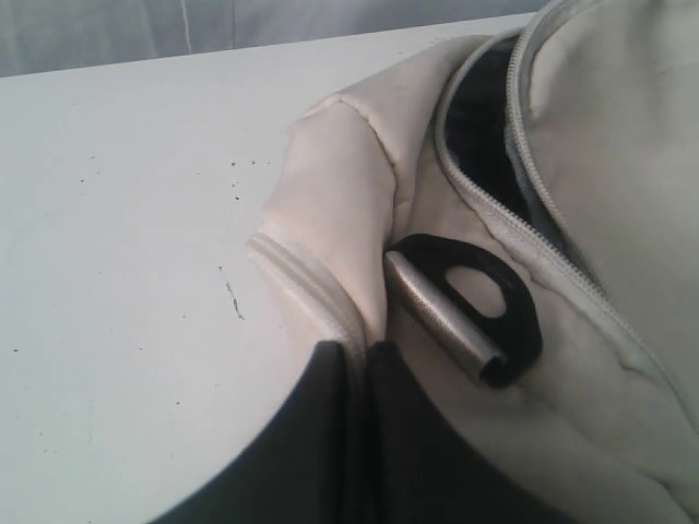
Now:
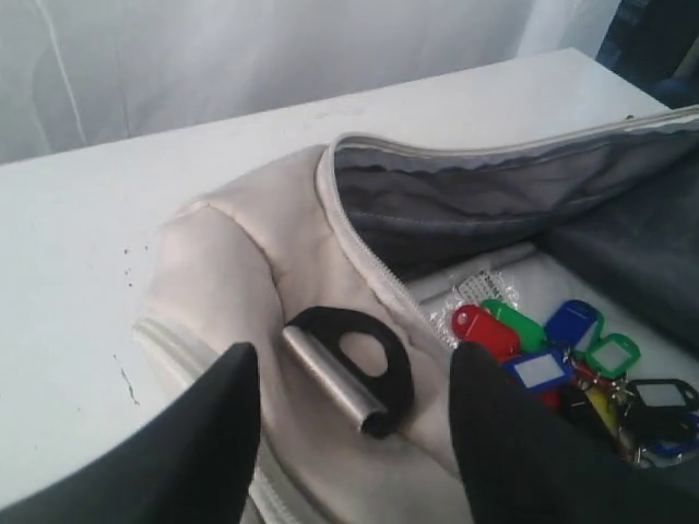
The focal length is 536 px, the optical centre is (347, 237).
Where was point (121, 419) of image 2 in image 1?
[226, 333]
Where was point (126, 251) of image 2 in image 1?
[233, 164]
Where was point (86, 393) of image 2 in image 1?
[192, 302]
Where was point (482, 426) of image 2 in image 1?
on the gripper
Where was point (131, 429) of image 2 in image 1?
[235, 344]
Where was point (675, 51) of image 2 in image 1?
out of view
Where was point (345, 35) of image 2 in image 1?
out of view
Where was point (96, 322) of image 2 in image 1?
[202, 232]
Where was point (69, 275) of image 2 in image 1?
[176, 182]
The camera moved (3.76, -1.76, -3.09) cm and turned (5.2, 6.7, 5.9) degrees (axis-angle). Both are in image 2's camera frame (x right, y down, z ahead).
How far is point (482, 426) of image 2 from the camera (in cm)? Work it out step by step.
Same point in image 1: it moves with the camera, so can't triangulate
Estimated depth ~ 9.6 cm
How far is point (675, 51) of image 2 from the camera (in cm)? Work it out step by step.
Same point in image 1: out of view, so can't triangulate
Estimated depth ~ 198.9 cm
